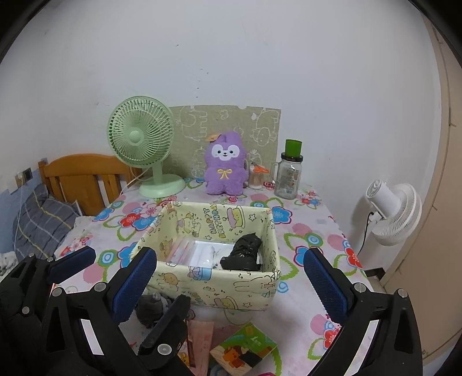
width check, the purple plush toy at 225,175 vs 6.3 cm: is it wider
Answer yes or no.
yes
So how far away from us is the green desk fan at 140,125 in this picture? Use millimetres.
The depth is 405 mm.
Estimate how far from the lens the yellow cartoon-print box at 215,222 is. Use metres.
It's about 0.335 m away.
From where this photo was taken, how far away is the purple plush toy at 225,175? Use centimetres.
Estimated at 55.1 cm.
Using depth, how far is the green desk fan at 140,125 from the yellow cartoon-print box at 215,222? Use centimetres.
Looks like 32.7 cm.
